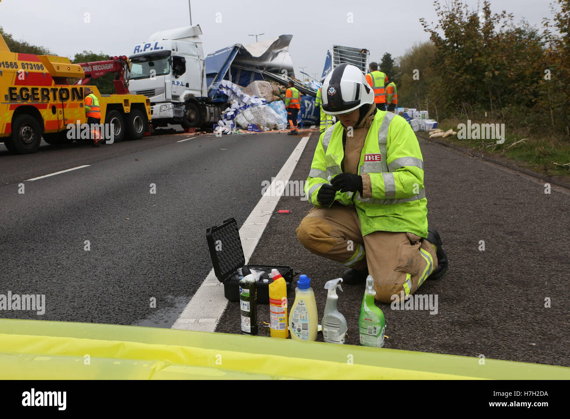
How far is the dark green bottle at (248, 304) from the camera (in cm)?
286.1
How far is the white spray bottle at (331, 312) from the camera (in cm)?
268.4
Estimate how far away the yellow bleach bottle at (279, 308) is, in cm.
285.9
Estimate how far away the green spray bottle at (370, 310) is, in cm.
263.3
